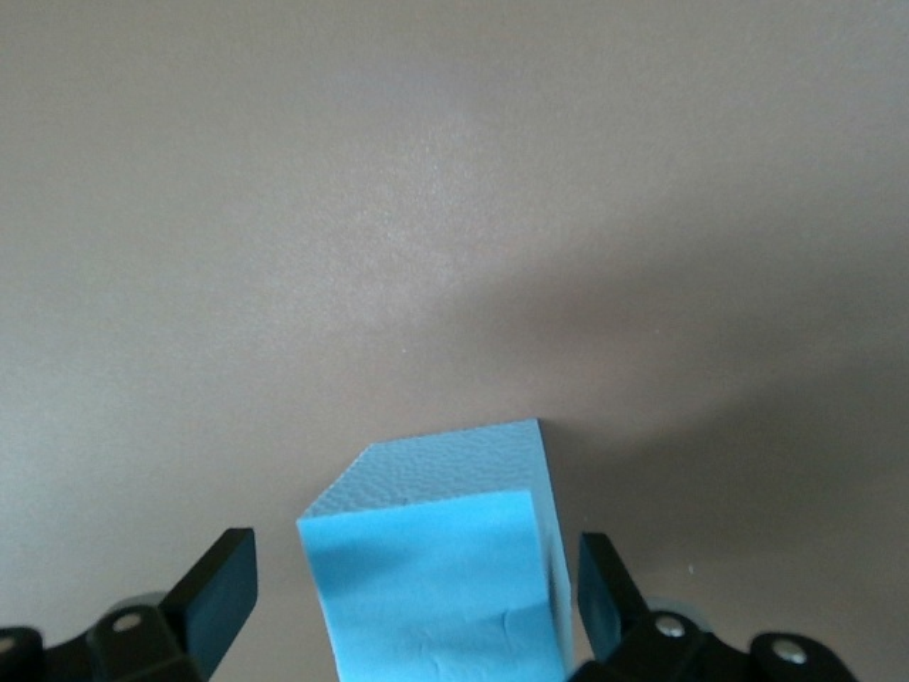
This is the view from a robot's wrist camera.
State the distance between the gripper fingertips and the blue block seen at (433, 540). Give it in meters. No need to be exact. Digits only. 0.04
